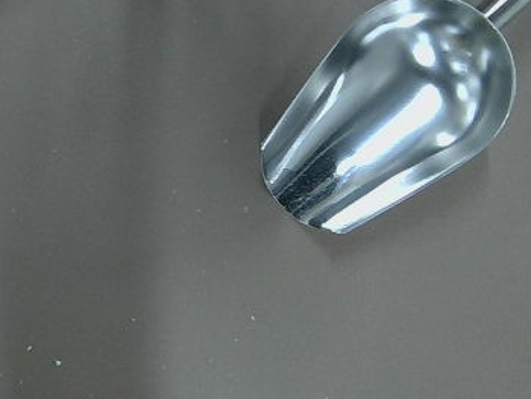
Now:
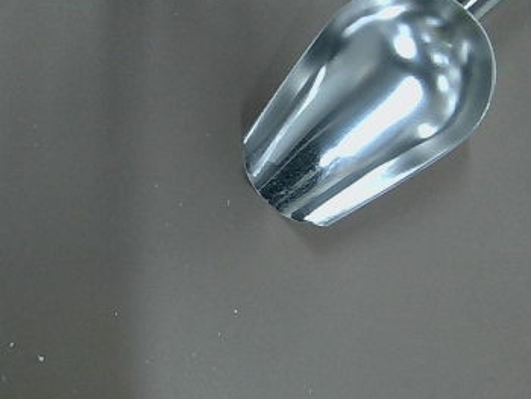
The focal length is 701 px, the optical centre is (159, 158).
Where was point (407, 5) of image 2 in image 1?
[426, 13]
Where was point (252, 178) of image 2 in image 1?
[270, 184]
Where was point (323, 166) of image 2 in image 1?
[340, 174]
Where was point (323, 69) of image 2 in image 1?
[342, 76]
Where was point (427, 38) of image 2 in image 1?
[446, 46]
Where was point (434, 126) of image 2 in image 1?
[453, 135]
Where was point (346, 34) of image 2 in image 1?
[365, 41]
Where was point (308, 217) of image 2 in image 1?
[325, 225]
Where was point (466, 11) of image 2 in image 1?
[486, 19]
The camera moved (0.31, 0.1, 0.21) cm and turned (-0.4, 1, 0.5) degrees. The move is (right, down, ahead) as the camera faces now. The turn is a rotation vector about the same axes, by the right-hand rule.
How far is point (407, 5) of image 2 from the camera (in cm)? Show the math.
Match in image 1: (426, 13)
Lens distortion: small
With the camera's turn undone = (426, 13) rotated by (0.4, -1, -0.5) degrees = (411, 7)
Parallax in x = 411 − 407 = 4 px, too small to triangulate
Depth ≈ 38.7 cm
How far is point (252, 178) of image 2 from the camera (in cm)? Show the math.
Match in image 1: (270, 184)
Lens distortion: small
With the camera's turn undone = (270, 184) rotated by (0.4, -1, -0.5) degrees = (258, 178)
Parallax in x = 258 − 252 = 6 px, too small to triangulate
Depth ≈ 41.2 cm
